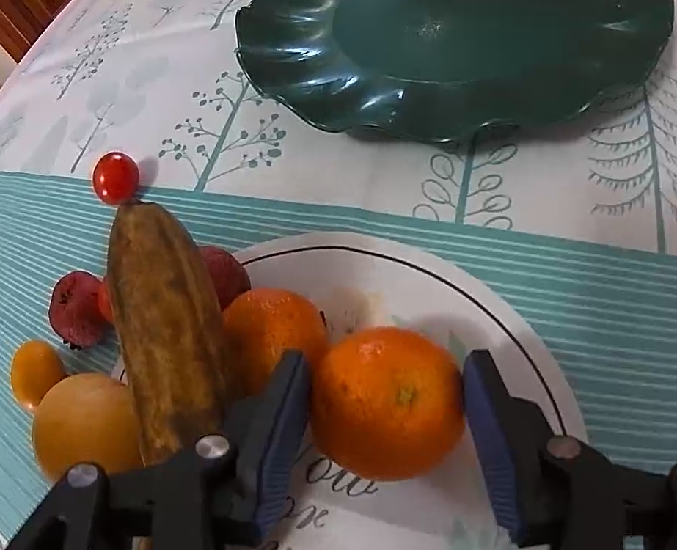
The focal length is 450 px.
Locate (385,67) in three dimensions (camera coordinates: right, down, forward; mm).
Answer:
(21, -101, 202)

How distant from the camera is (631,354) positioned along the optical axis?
0.416 ft

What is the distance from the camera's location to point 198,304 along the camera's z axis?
117 millimetres

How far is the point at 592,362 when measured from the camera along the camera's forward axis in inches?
5.16

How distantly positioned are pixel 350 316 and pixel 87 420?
10.4 centimetres

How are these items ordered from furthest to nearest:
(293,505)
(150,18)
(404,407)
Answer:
1. (150,18)
2. (293,505)
3. (404,407)

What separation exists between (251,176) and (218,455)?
0.152 m

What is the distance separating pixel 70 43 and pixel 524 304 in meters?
0.505

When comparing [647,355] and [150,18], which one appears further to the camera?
[150,18]

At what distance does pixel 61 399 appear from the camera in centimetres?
13.6

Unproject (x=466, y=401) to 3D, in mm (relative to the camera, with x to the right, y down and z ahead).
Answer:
(33, 34, 111)

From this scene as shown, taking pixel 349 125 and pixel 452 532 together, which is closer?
pixel 452 532

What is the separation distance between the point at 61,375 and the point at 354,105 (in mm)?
189

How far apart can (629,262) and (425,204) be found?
0.272 feet

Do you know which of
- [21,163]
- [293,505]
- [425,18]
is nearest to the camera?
[293,505]

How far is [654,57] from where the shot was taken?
5.30 inches

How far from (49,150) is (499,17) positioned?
1.080 feet

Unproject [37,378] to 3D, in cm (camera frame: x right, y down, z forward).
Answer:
(-14.3, 5.0, 17.3)

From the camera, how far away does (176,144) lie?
0.771ft

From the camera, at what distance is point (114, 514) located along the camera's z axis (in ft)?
0.226

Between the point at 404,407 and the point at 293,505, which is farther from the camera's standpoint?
the point at 293,505

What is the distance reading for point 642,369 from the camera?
0.124m

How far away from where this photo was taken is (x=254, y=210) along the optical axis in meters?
0.198
